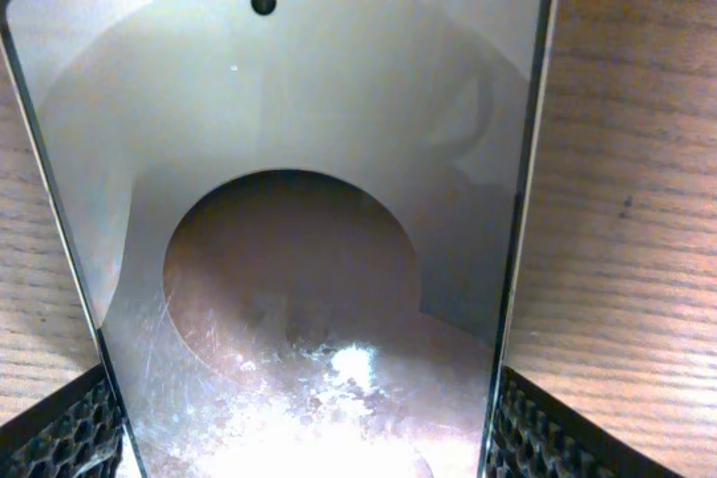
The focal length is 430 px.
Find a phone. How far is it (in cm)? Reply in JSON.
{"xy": [284, 141], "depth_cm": 6.9}
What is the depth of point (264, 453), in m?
0.090
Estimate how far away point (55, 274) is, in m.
0.084
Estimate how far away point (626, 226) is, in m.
0.085
